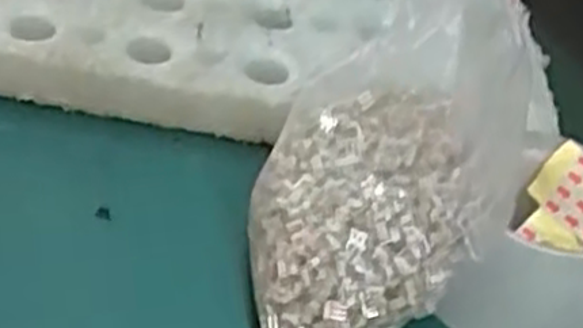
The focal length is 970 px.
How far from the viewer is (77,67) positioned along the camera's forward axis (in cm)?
54.2

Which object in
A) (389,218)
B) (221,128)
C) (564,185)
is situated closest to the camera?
(389,218)

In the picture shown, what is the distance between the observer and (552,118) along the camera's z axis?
0.565m

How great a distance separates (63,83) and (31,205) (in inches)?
2.99

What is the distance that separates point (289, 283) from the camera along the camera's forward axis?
42.1cm

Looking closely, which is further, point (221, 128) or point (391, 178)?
point (221, 128)

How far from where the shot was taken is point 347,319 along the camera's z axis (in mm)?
412

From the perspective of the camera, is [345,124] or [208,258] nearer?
[345,124]

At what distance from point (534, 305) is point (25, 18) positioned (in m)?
0.328

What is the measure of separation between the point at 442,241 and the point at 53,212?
24.6 centimetres

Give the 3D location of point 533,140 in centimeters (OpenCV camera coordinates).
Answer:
(12.4, -1.2, 51.1)

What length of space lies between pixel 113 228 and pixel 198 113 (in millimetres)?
83

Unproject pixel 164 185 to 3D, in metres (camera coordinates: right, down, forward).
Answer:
(-0.069, 0.011, 0.520)

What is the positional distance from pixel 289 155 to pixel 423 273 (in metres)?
0.082

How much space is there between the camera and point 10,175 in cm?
54.6

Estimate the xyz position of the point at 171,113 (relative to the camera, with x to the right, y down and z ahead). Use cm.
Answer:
(-7.0, -3.0, 55.6)

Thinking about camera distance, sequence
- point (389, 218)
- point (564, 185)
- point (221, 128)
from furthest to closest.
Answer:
point (221, 128) → point (564, 185) → point (389, 218)

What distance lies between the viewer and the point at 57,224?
1.850 ft

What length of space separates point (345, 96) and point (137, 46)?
154mm

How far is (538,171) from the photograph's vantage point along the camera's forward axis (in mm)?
510

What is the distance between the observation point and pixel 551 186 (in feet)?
1.660

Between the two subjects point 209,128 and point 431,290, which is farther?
point 209,128

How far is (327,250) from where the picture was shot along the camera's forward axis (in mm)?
412
